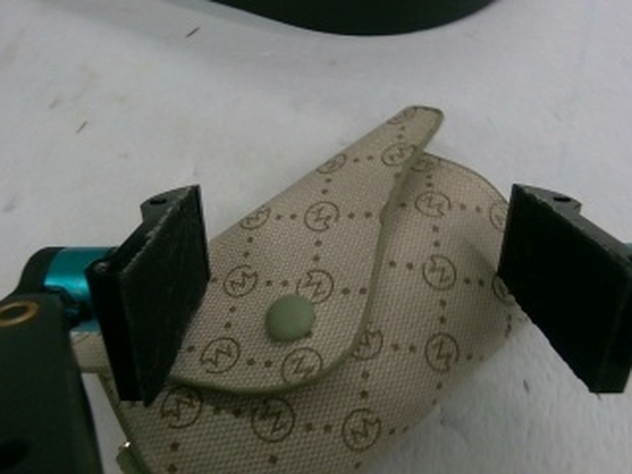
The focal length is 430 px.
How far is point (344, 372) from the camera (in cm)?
9.8
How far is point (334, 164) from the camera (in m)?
0.099
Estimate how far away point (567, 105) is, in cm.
13.9
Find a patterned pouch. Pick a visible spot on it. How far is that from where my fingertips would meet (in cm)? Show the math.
Where the fingertips would meet: pixel (353, 261), depth: about 11.2 cm
Patterned pouch: pixel (326, 326), depth: about 9.5 cm
Forward = object depth - fingertip depth = 9.5 - 11.2 = -1.7 cm
Right of the fingertips: about -0.7 cm
Down from the fingertips: about 1.3 cm
Total distance = sqrt(forward^2 + right^2 + down^2) = sqrt((-1.7)^2 + (-0.7)^2 + 1.3^2) = 2.3 cm
